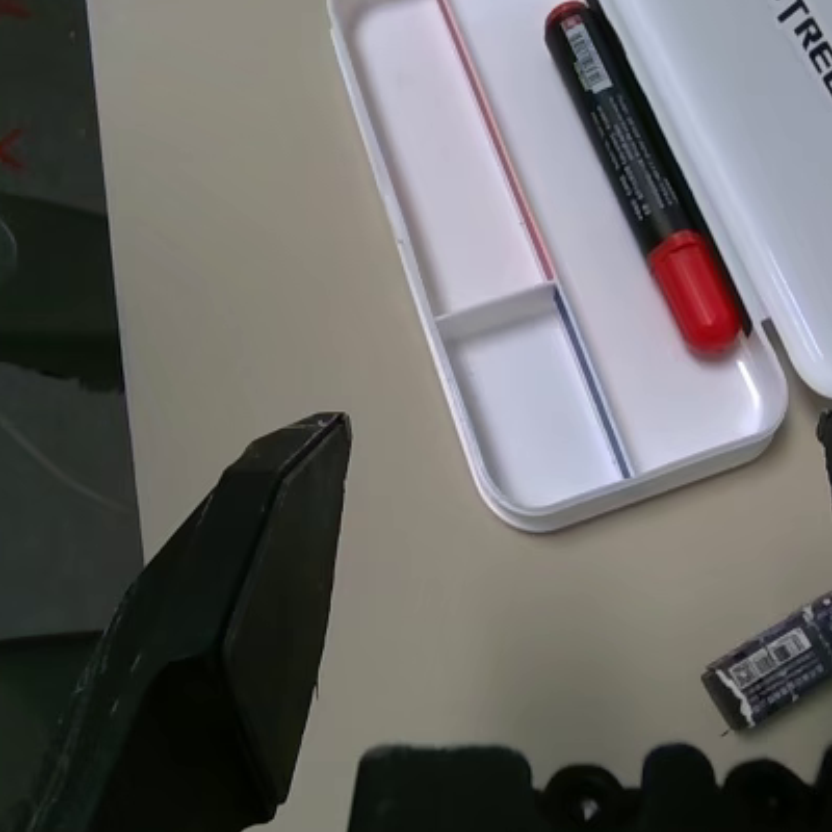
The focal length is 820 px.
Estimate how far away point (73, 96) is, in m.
1.180
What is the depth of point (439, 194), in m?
0.255
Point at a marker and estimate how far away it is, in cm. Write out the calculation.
Pixel: (685, 269)
Edge pixels: (614, 192), (665, 168)
Span in the image = √((665 − 614)² + (192 − 168)²) = 56 px
Actual span ≈ 1.6 cm
Depth = focal length × actual span ÷ span in the image = 820 × 1.6 ÷ 56 = 23.4 cm
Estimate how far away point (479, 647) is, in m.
0.211
